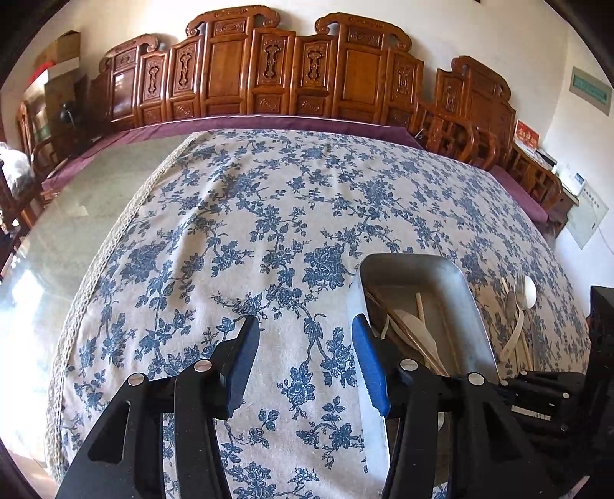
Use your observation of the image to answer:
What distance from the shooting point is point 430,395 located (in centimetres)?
6.1

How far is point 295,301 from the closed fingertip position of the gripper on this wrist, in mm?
109

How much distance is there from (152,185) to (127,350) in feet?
1.02

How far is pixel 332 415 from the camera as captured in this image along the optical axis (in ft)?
0.55

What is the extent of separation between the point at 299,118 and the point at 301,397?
1165 mm

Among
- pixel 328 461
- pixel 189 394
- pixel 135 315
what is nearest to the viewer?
pixel 189 394

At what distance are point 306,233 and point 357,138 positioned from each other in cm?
42.6

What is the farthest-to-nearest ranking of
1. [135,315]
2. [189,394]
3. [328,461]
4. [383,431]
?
[135,315]
[328,461]
[383,431]
[189,394]

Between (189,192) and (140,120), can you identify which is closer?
(189,192)

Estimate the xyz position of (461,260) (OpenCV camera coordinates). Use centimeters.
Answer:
(23.6, -0.1, 30.4)

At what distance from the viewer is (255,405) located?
0.17m

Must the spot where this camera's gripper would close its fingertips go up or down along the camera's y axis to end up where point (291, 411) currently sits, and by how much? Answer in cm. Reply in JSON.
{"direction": "down", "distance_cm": 9.0}

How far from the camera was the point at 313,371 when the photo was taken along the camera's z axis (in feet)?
0.63

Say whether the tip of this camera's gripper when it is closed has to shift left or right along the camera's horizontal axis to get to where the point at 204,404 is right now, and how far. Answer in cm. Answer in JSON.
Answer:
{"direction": "left", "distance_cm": 3.2}

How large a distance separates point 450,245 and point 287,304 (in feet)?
0.89

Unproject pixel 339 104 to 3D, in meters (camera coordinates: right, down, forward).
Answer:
(0.173, -0.818, 1.026)

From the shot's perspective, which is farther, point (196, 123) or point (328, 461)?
point (196, 123)

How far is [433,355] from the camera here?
0.19 metres

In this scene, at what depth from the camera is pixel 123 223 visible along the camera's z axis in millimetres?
289

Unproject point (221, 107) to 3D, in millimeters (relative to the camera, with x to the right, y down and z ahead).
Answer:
(-457, -822, 1009)

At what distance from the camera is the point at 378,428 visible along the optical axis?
0.13 m

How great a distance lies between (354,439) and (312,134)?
2.060 ft

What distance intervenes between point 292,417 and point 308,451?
0.03m

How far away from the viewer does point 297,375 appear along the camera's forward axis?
0.621ft

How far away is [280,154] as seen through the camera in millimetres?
455

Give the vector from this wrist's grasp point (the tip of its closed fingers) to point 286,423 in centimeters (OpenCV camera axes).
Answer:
(-1.6, 9.8, 3.0)
